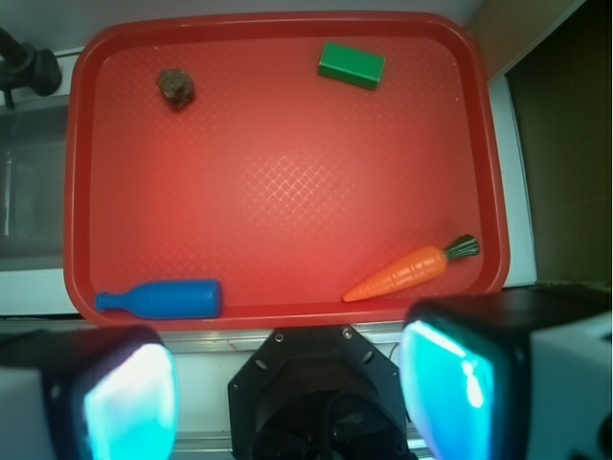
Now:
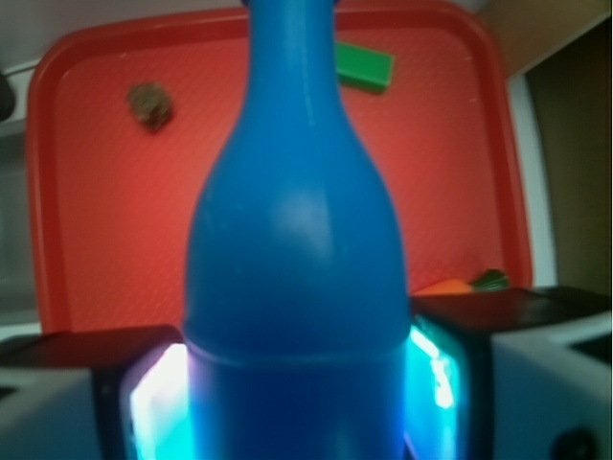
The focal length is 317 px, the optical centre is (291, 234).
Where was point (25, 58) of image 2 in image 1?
[70, 45]
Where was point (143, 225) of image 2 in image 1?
[160, 189]
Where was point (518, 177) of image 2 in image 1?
[496, 166]
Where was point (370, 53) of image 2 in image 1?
[365, 54]
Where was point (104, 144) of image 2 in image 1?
[134, 119]
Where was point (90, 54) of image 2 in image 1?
[129, 44]
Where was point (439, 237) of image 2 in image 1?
[421, 216]
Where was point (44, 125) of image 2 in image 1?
[84, 99]
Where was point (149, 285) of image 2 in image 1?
[160, 240]
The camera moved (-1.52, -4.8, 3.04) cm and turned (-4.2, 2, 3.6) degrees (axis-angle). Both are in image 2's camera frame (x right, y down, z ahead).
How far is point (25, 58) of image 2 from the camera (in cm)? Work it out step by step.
In image 1: (70, 45)
Lens distortion: too large to triangulate
Depth ≈ 25.0 cm
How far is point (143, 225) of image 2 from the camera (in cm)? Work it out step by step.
In image 1: (160, 189)
Lens distortion: small
Corrected for the turn = (160, 189) rotated by (4.2, -2, -3.6) degrees = (142, 173)
Disparity in y = 173 − 225 = -52 px
Pixels from centre = 173 − 234 = -61 px
Depth = (focal length × move down − pixels from centre × move ahead) ÷ disparity = (317 × (-4.8) − (-61) × 3.04) ÷ (-52) = (-1521.6 − (-185.44)) ÷ (-52) = -1336.16 ÷ (-52) = 25.7 cm
